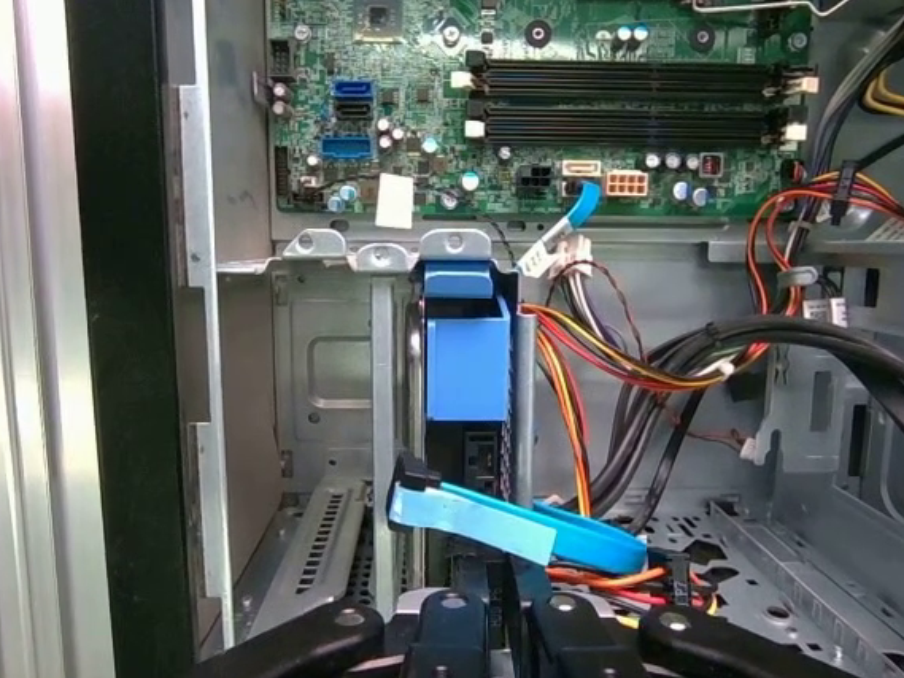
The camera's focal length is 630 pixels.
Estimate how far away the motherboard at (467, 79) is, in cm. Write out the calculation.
Real size ≈ 24.8 cm
Opposite edges: (266, 78), (814, 81)
Apparent size = √((814 - 266)² + (81 - 78)²) = 548 px
Depth = focal length × real size / apparent size = 630 × 24.8 / 548 = 28.5 cm
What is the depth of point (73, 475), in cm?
33.0
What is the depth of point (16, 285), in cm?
31.6
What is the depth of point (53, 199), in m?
0.31
